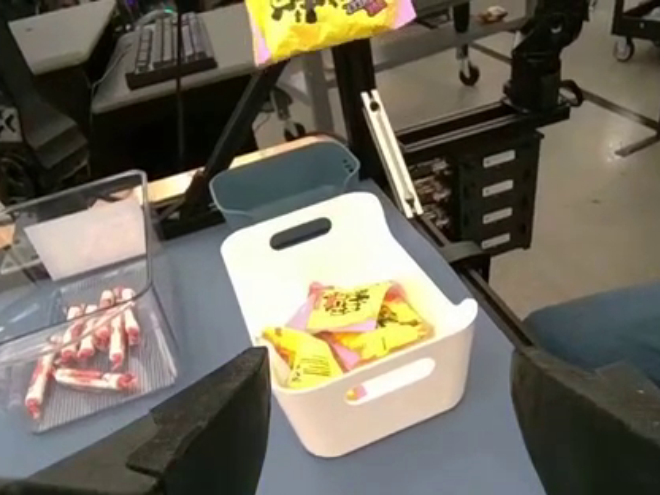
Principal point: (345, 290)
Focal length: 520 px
Relative to the point where the closed fingertips meet, find the position of the yellow candy packet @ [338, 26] along the camera axes x right, y down, z forward. Give the answer in metres.
-0.013, -0.125, 0.095
